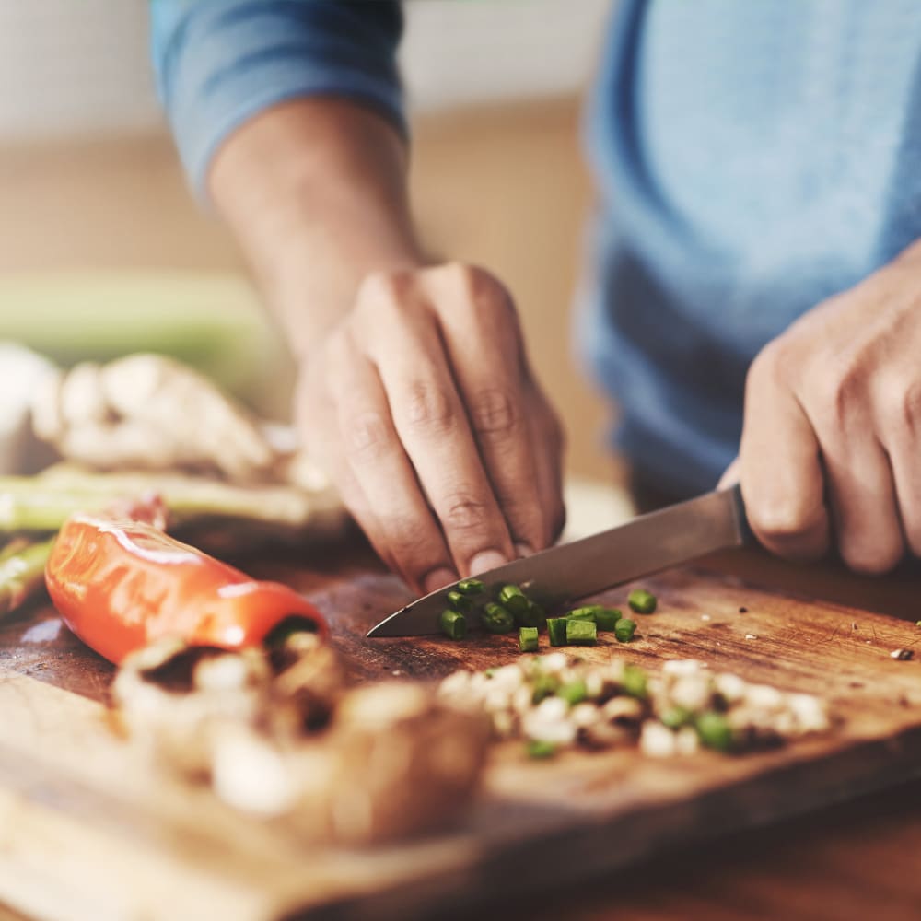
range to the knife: 450 millimetres
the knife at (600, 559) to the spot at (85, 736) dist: 159 millimetres
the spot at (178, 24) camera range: 580 millimetres
